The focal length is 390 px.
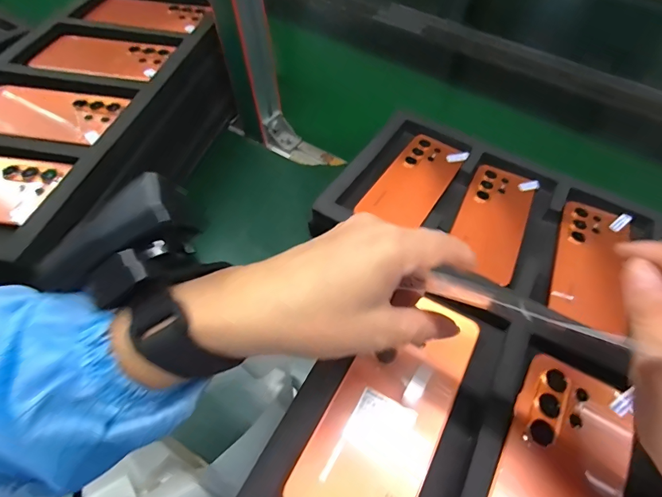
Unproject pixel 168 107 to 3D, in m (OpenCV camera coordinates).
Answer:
(-0.192, -0.172, 0.487)

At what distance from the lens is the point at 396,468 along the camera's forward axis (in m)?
0.251

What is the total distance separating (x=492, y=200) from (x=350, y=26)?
1929mm

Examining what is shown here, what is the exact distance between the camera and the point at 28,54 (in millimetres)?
530

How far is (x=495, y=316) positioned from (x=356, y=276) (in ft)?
0.589

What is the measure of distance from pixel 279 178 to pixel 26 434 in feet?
1.960

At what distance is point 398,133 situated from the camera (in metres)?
0.527

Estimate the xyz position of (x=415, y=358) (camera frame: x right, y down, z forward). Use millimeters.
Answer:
(66, 83, 288)

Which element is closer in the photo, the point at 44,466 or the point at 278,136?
the point at 44,466

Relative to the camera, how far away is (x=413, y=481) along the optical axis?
0.247 metres

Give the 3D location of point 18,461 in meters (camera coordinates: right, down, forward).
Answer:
(-0.125, 0.086, 0.174)

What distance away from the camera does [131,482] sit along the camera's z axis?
51.9cm

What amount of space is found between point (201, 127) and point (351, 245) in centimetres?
44.3

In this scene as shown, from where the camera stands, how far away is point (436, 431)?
260 millimetres

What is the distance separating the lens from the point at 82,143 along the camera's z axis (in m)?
0.436

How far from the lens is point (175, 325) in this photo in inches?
6.90

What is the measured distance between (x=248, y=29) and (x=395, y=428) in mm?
449

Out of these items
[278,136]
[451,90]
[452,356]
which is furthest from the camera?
[451,90]

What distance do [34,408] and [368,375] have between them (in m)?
0.189

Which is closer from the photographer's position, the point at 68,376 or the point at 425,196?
the point at 68,376

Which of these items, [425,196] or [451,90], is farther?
[451,90]

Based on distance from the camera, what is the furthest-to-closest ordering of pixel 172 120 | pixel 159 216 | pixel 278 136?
pixel 278 136
pixel 172 120
pixel 159 216

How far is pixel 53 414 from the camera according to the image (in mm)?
174
